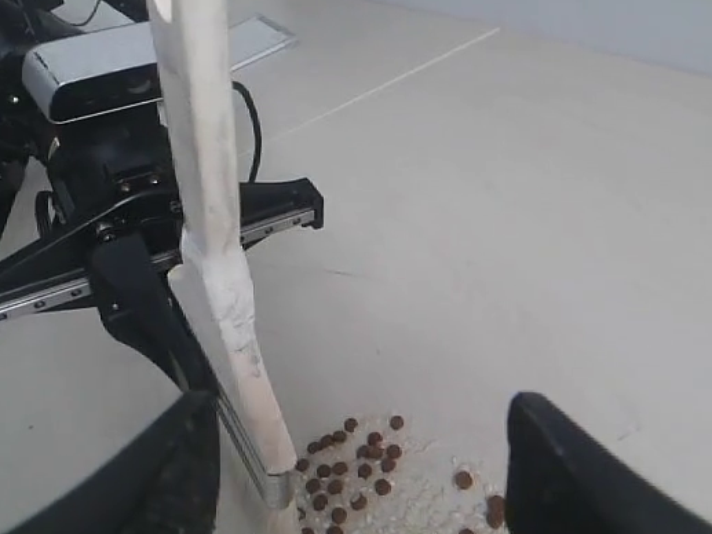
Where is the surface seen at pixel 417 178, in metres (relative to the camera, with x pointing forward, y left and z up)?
(0.595, -0.055, 0.078)

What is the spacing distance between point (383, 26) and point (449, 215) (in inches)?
23.34

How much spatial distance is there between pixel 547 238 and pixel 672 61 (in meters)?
0.249

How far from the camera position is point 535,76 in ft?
2.225

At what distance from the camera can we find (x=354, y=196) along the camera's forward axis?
61.2 cm

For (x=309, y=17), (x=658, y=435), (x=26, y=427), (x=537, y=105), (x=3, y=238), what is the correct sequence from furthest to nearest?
(x=309, y=17) → (x=3, y=238) → (x=537, y=105) → (x=26, y=427) → (x=658, y=435)

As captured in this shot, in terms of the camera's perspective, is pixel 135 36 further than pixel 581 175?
No

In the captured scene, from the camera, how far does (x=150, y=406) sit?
468mm

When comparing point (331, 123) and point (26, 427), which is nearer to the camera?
point (26, 427)

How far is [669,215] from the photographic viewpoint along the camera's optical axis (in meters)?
0.432

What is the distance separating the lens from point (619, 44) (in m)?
0.641

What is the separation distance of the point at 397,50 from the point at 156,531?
2.906 feet

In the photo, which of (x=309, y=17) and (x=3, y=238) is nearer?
(x=3, y=238)

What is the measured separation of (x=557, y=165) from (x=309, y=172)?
0.261 metres

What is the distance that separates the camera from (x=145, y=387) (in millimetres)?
491

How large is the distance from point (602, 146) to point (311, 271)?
24.6cm

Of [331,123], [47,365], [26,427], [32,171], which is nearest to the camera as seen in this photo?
[26,427]

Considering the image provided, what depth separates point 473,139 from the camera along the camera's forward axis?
617 mm

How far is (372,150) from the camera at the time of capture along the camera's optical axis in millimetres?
677

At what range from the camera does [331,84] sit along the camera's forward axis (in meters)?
0.890

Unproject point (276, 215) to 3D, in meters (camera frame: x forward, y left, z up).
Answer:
(0.340, 0.040, 0.026)

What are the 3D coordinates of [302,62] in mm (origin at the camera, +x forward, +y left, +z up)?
(1024, 81, 310)

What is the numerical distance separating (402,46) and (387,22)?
5.34 inches
